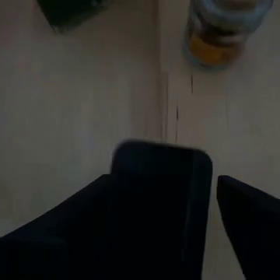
depth to the spot at (29, 180) (inches): 6.2
depth to the spot at (131, 111) (inches): 6.5
depth to the spot at (22, 119) (inches): 6.5
depth to the spot at (5, 89) (inches): 6.7
depth to the spot at (83, 179) (inches): 6.1
depth to the spot at (171, 125) (inches): 6.4
